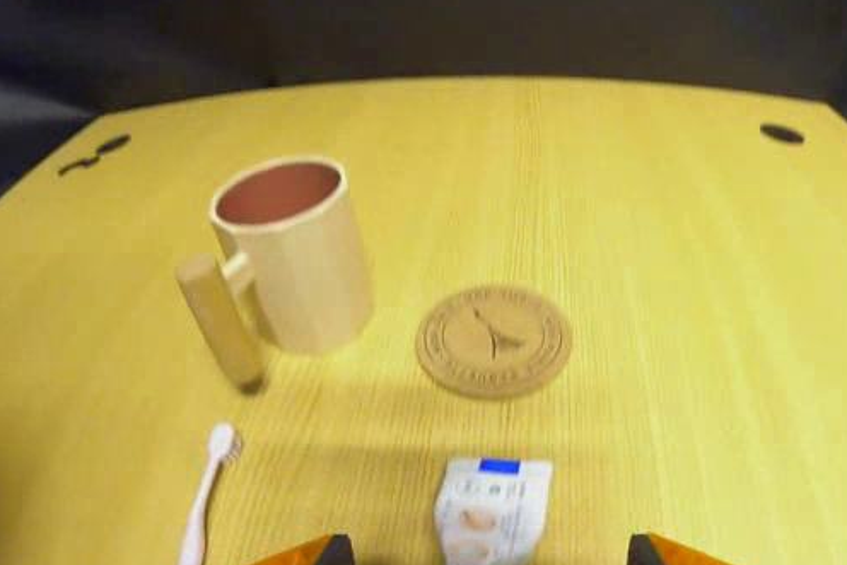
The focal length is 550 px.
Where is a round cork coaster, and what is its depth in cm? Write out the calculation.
Pixel: (497, 330)
Edges: (417, 342), (569, 342)
Size in pixels = 569 - 417 = 152 px
Physical size ~ 9.0 cm
Depth = focal length * physical size / size in pixels = 550 * 9.0 / 152 = 32.6 cm
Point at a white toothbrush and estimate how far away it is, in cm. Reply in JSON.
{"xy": [224, 444], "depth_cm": 26.3}
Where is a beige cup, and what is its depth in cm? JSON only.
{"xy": [301, 270], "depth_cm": 28.6}
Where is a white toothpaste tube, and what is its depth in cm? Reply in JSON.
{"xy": [490, 504], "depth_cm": 22.7}
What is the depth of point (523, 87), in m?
0.619
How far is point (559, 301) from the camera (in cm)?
34.4
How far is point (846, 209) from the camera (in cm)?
40.8
